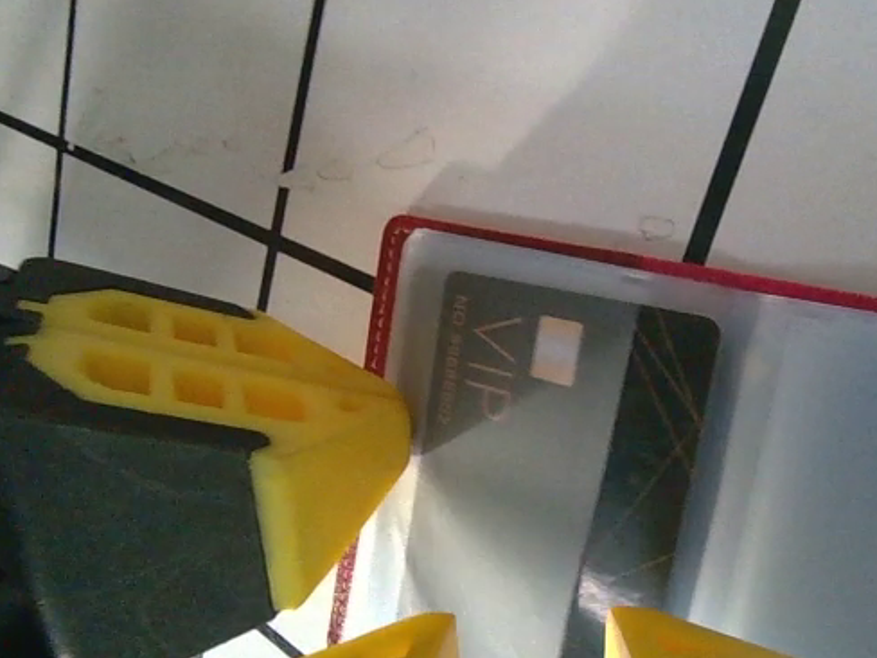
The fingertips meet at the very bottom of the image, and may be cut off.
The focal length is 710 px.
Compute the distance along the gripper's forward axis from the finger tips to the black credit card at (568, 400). 4.2 cm forward.
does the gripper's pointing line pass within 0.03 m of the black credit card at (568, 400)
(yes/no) Yes
